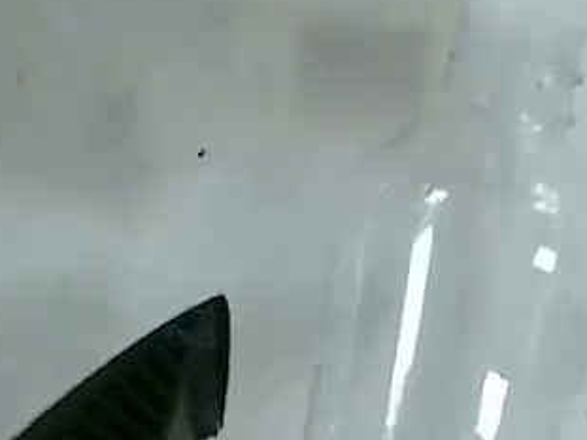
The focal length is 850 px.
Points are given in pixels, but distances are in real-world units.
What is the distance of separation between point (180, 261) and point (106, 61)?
0.117 ft

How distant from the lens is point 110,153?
140 mm

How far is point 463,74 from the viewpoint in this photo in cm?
14.5

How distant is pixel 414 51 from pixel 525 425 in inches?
3.03

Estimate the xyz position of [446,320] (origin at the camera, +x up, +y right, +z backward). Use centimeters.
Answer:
(-1.9, 2.8, -15.7)

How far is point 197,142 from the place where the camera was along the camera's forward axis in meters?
0.142

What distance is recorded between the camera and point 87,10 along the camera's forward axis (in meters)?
0.134

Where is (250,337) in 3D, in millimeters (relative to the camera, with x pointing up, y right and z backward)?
(-21, -8, -154)

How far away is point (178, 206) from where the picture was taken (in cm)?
14.5

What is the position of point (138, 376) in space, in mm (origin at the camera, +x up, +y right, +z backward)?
(-21, -21, -114)

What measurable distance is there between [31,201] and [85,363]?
0.031m

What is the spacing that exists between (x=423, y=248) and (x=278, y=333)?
3.1 cm

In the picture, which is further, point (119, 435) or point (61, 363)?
point (61, 363)

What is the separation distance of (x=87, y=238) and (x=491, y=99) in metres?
0.073

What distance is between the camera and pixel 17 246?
14.2cm

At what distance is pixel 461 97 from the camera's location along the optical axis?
146mm

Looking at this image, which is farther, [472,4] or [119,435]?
[472,4]

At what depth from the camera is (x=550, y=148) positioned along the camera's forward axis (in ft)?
0.496

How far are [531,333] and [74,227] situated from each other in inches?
3.39

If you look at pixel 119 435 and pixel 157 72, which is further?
pixel 157 72

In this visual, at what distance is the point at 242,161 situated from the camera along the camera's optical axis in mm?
144
